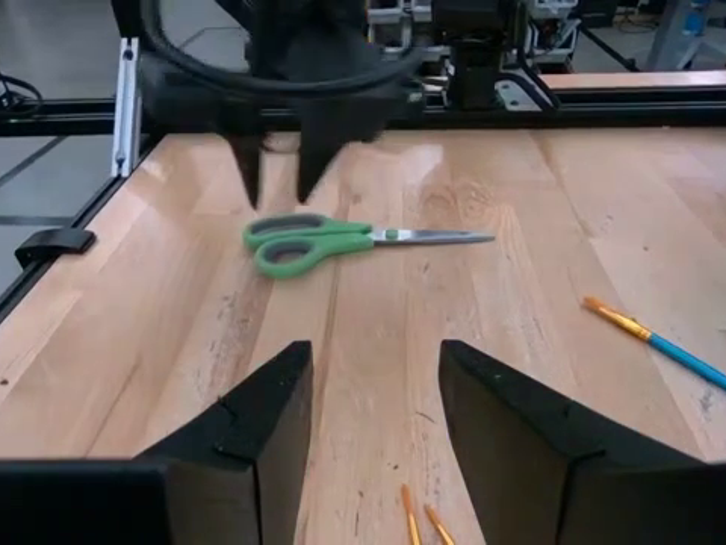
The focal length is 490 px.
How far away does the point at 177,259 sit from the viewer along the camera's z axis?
376 mm

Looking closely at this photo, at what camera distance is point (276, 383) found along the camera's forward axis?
0.081 metres

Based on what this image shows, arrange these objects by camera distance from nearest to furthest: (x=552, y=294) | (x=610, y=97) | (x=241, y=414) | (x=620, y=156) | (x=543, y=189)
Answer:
(x=241, y=414), (x=552, y=294), (x=543, y=189), (x=620, y=156), (x=610, y=97)

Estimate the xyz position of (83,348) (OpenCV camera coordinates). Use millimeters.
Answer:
(-180, 49, 301)

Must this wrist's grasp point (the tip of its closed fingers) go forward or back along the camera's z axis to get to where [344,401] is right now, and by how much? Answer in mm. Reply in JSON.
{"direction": "forward", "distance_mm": 160}

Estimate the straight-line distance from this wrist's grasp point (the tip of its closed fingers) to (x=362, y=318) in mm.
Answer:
213

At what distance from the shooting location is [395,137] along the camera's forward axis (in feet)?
1.802

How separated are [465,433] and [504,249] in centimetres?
30.6

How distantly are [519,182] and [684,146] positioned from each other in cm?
18.9

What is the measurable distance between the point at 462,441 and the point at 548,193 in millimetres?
393

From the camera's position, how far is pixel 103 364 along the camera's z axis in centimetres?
29.1

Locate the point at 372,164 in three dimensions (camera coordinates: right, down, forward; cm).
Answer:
(0.9, -10.9, 49.7)

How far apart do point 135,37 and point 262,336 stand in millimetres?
394

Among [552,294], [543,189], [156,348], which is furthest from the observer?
[543,189]

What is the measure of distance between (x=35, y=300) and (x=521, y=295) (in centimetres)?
34.4

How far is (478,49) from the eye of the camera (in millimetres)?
520

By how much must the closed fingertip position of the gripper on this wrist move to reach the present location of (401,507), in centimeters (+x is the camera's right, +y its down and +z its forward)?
(1.5, 8.8, 11.5)

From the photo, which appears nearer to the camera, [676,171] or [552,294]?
[552,294]

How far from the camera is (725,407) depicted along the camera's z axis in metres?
0.268

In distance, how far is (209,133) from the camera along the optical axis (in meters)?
0.571

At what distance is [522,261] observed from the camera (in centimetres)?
36.9

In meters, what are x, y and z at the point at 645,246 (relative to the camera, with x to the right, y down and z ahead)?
(0.210, -0.020, 0.382)

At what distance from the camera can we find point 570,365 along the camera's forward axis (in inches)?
11.44

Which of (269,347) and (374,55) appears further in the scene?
(269,347)

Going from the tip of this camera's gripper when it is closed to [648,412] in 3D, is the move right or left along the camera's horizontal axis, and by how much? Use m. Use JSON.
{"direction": "right", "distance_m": 0.146}

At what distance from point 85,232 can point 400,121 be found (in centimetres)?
34.6

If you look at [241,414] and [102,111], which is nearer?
[241,414]
